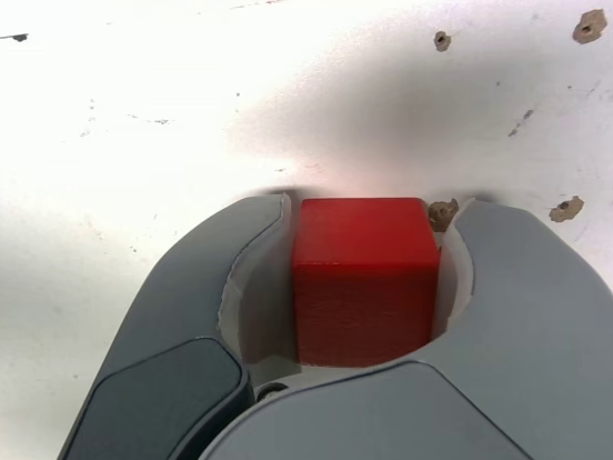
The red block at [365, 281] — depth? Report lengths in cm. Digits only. 11.7
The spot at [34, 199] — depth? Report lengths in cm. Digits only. 15.8
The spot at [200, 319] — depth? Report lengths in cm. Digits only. 8.0
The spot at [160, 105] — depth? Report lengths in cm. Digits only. 13.8
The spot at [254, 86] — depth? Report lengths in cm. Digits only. 13.4
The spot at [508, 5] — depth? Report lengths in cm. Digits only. 11.9
